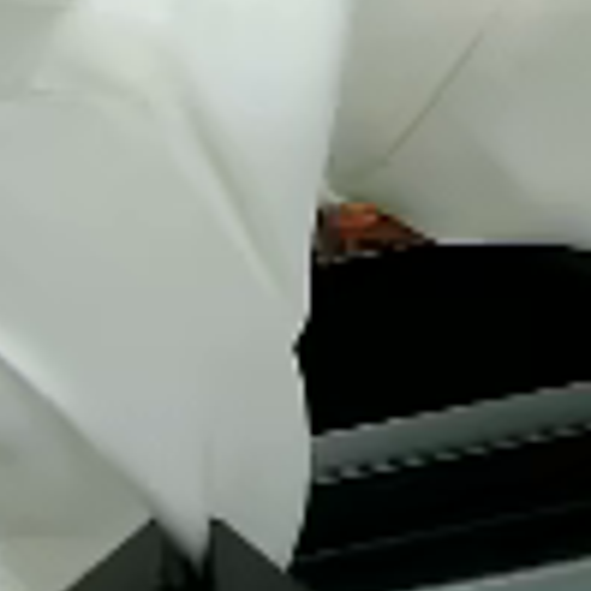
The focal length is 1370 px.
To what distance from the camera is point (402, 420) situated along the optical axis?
32.1cm

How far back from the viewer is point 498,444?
0.325 metres

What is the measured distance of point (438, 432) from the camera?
323mm

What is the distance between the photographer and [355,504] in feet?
1.073

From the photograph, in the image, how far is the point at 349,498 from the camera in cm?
32.6

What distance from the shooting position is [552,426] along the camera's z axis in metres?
0.324

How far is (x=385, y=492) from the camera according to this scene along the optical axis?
0.326 metres

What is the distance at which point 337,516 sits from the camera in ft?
1.074
